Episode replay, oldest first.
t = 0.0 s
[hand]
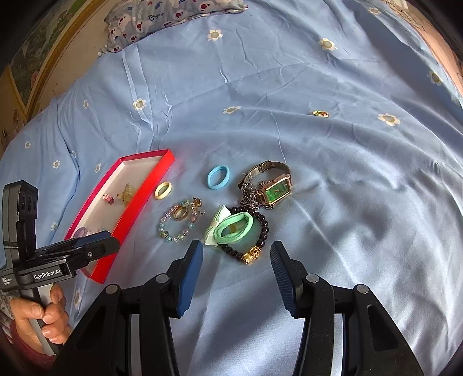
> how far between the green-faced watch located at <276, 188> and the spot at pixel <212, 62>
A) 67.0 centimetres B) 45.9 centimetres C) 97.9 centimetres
B)
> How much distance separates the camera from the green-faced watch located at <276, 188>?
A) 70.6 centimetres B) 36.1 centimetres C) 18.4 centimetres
C)
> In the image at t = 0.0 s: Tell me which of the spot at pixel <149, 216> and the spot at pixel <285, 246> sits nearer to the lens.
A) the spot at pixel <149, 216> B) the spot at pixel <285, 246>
B)
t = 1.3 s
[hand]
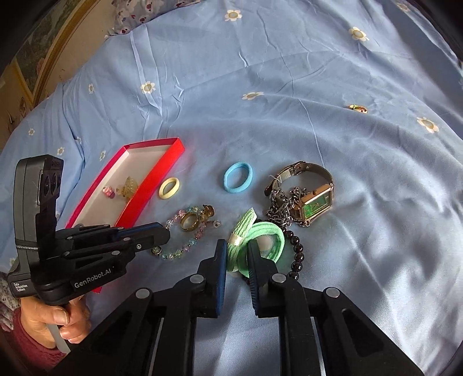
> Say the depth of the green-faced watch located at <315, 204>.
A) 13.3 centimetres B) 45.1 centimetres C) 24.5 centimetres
A)
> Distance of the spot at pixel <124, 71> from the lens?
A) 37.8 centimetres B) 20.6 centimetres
A)
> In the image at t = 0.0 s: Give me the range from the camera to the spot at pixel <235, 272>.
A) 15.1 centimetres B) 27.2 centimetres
A)
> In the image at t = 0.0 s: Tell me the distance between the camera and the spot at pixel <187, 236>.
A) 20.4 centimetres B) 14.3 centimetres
A)
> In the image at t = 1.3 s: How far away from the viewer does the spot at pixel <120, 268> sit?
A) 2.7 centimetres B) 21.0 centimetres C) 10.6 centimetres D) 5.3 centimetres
C)
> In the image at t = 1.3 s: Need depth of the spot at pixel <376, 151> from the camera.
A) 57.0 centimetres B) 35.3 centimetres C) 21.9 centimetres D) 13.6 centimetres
D)
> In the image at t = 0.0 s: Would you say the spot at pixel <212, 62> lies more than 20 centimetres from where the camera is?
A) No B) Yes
B)
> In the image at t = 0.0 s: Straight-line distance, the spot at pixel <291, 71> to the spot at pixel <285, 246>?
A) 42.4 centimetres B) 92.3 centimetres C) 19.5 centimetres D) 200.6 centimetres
A)
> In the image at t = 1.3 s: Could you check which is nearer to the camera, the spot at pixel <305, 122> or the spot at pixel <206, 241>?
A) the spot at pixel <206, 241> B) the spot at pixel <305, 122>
A)
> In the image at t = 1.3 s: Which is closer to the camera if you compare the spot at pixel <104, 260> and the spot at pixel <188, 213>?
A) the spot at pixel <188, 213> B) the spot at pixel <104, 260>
B)
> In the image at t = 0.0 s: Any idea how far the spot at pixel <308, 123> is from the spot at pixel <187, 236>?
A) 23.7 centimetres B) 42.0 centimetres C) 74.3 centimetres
A)
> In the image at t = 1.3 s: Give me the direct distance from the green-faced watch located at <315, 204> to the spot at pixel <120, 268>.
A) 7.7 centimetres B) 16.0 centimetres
B)
